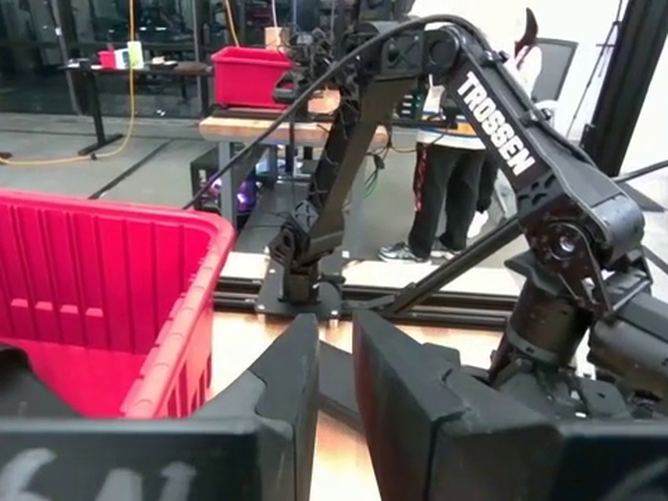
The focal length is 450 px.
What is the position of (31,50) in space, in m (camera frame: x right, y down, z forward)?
(-3.184, -2.105, 4.472)

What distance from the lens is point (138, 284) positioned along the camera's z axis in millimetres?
521

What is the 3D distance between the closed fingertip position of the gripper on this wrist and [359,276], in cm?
70.0

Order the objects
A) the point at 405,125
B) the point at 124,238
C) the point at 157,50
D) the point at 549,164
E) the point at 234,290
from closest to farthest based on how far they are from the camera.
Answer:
the point at 549,164 → the point at 124,238 → the point at 234,290 → the point at 405,125 → the point at 157,50

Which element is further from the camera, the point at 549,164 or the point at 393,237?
the point at 393,237

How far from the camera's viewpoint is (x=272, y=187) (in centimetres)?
275.2

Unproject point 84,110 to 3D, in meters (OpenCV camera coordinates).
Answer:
(-2.710, -1.519, 4.668)

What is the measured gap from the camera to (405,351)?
0.271 ft

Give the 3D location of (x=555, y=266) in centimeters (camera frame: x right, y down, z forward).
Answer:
(16.8, 1.2, 35.5)

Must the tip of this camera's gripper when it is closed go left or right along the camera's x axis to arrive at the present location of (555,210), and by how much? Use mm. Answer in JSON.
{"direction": "right", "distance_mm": 164}

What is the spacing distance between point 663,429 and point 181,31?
4.901 metres

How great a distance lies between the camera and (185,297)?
14.23 inches

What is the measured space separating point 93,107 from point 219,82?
2617mm

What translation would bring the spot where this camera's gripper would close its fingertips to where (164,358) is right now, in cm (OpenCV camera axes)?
(-11.5, 5.3, 18.5)

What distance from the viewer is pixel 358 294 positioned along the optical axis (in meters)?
0.735

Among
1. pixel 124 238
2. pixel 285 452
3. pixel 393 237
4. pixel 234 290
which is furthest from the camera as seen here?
pixel 393 237

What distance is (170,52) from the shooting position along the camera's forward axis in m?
4.147

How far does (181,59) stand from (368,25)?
423.6 cm

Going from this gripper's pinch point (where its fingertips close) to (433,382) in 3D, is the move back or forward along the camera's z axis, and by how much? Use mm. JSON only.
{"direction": "back", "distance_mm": 40}

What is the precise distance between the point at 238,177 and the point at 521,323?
6.288 ft

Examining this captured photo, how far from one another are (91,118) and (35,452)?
5.690 meters

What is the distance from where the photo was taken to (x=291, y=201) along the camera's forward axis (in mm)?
2605

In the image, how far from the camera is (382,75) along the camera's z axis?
1.496 ft

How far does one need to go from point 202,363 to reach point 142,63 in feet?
12.500

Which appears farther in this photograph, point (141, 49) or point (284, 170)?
point (141, 49)

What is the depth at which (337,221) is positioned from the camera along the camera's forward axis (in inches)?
24.21

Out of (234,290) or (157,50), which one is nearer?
(234,290)
